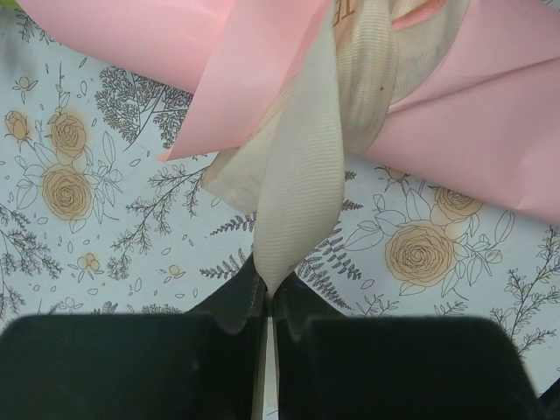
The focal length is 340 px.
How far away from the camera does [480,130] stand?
0.145 meters

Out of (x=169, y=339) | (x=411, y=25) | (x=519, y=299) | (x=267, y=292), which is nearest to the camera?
(x=169, y=339)

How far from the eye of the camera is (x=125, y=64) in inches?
6.27

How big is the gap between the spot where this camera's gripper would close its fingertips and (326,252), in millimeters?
74

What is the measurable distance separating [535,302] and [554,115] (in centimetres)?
11.5

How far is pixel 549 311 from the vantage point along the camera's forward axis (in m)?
0.199

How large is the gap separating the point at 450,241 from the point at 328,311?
0.150m

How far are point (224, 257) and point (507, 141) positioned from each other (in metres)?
0.167

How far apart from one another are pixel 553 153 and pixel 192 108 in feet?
0.510

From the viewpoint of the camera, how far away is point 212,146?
14.0 cm

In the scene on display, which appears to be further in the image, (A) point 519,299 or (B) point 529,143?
(A) point 519,299

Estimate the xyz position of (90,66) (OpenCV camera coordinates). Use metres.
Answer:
(-0.115, -0.092, 0.213)

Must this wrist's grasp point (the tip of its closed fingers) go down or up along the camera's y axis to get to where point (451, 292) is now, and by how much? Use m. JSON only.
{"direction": "down", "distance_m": 0.030}

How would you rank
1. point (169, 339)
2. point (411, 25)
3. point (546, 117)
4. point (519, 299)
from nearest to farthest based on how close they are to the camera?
point (169, 339) < point (411, 25) < point (546, 117) < point (519, 299)

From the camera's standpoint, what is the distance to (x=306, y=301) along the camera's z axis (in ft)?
0.284

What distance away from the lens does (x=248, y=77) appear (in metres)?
0.131

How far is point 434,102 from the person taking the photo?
0.139m

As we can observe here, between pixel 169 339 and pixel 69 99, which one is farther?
pixel 69 99

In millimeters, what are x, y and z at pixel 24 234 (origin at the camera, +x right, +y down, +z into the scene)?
(-184, 16, 252)

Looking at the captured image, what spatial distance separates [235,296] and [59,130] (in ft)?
0.679

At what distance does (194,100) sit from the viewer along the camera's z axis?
134 mm

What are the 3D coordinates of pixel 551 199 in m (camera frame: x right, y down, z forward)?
(0.126, -0.006, 0.154)

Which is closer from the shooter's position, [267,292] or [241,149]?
[267,292]

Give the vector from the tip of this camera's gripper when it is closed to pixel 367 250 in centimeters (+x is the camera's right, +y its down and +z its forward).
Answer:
(5.9, 0.5, 6.0)

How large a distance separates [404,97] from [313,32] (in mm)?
43

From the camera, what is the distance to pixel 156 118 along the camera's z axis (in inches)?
8.42

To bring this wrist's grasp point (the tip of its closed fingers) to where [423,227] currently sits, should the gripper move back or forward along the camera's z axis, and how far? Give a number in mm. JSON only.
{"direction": "forward", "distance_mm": 51}
